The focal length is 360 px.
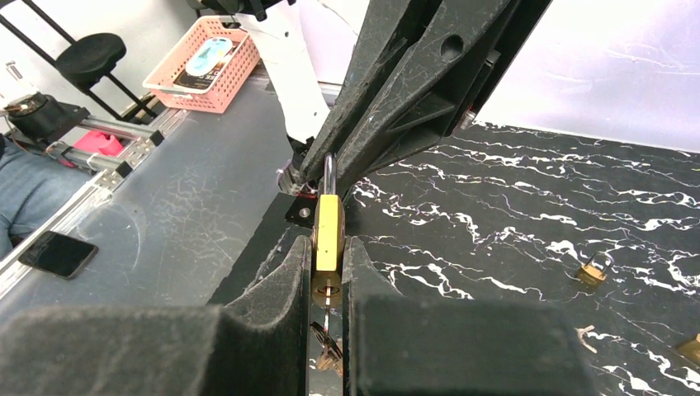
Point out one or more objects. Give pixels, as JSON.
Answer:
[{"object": "key", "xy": [327, 346]}]

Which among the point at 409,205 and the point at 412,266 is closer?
the point at 412,266

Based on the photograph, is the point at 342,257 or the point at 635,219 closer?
the point at 342,257

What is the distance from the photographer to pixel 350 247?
12.7cm

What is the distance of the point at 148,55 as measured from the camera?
2.245 meters

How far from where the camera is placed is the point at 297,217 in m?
0.643

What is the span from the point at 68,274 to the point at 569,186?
0.899m

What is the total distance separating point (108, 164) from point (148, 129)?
0.405 feet

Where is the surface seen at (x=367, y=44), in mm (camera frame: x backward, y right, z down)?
(-146, 7, -65)

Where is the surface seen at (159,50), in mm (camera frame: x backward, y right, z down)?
(-2310, -1243, -983)

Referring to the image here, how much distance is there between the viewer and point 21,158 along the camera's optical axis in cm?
88.3

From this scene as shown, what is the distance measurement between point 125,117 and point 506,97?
2.151 metres

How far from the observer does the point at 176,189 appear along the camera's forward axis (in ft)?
2.458

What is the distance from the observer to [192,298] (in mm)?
578

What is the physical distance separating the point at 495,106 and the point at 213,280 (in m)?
0.640

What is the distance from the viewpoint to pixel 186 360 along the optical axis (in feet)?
0.113

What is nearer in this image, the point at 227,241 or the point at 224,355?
the point at 224,355

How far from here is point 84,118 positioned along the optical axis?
0.929 metres
